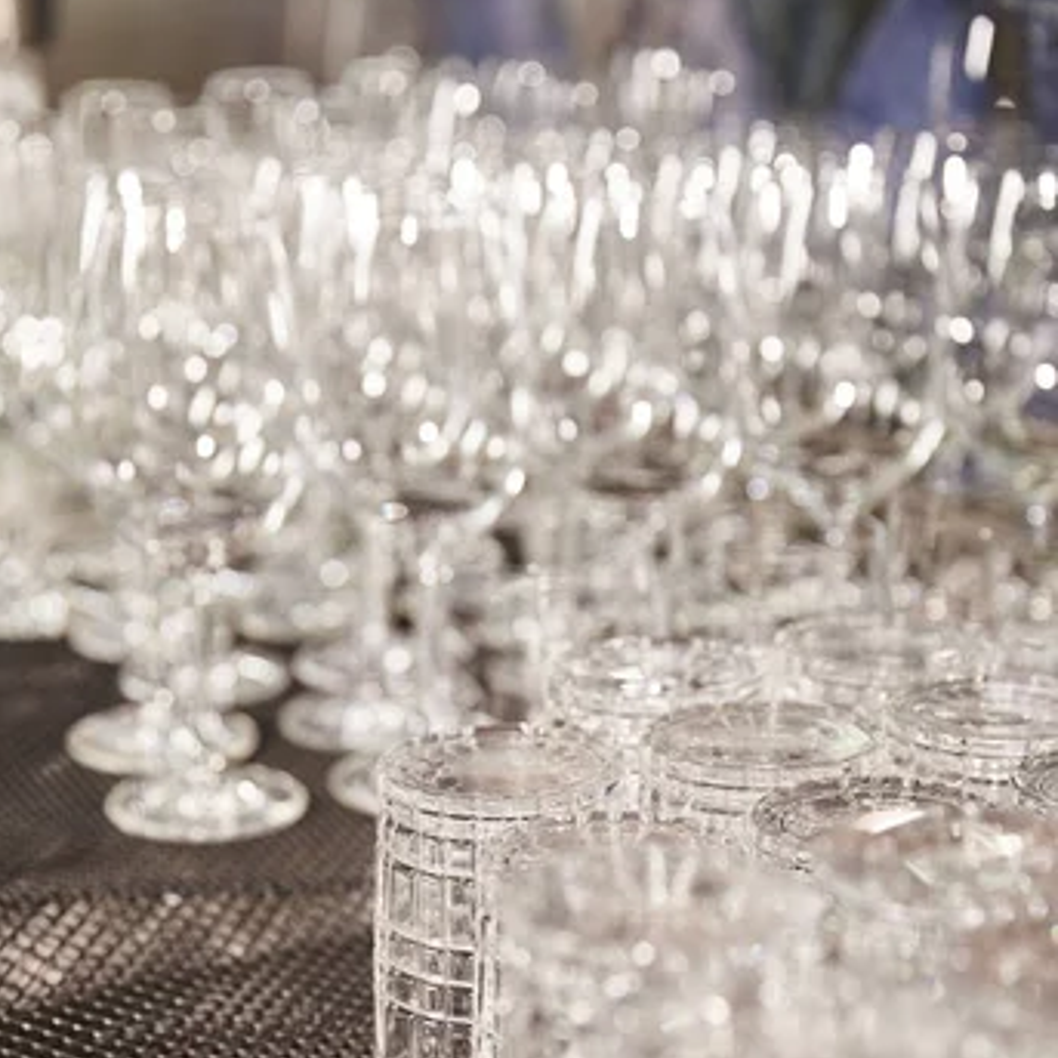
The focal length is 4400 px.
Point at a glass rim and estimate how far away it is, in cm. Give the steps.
Position in the image: (495, 772)
Opposite edges: (377, 778), (615, 766)
Span in the image = sqrt((615 - 377)**2 + (778 - 766)**2) = 238 px
Actual span ~ 6.5 cm
Distance = focal length * actual span / span in the image = 4400 * 6.5 / 238 = 120.2 cm
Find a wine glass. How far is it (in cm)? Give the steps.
Position in the image: (180, 427)
Opposite edges: (168, 174), (174, 760)
Span in the image = sqrt((174 - 168)**2 + (760 - 174)**2) = 586 px
Actual span ~ 19.6 cm
Distance = focal length * actual span / span in the image = 4400 * 19.6 / 586 = 147.2 cm
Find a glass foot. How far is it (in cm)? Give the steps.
Position in the image: (208, 806)
Opposite edges: (106, 812), (306, 800)
Span in the image = sqrt((306 - 106)**2 + (812 - 800)**2) = 200 px
Actual span ~ 6.7 cm
Distance = focal length * actual span / span in the image = 4400 * 6.7 / 200 = 147.4 cm
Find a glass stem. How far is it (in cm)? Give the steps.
Position in the image: (436, 633)
Opposite edges: (436, 529), (436, 732)
Span in the image = 732 - 529 = 203 px
Actual span ~ 7.1 cm
Distance = focal length * actual span / span in the image = 4400 * 7.1 / 203 = 153.9 cm
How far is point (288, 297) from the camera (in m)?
1.468
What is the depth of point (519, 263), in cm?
152.3
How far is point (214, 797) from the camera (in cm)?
147.6
